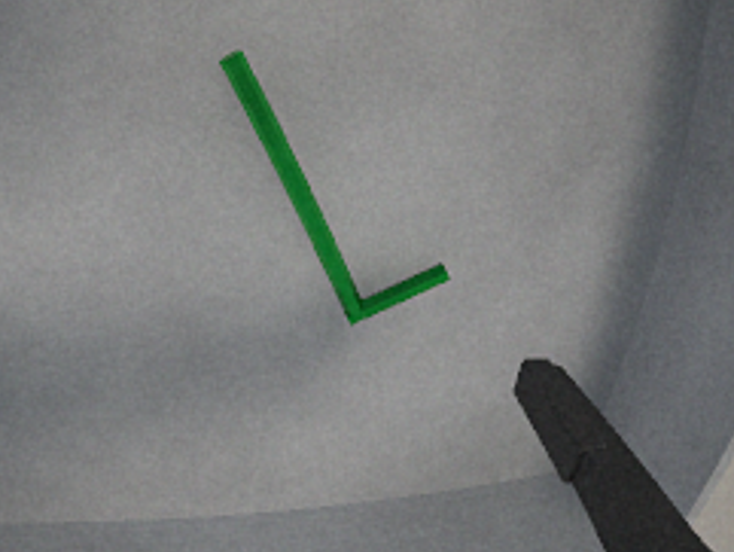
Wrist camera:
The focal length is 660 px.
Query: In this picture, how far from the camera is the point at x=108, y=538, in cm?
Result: Approximately 18.2cm
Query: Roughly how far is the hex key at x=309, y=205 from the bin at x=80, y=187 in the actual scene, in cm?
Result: Approximately 5.1cm
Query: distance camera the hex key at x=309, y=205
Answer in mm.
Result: Approximately 145mm
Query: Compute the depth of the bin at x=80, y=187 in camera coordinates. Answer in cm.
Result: Approximately 13.3cm
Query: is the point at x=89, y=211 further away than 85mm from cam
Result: Yes
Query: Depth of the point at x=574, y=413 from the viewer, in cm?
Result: Approximately 11.1cm
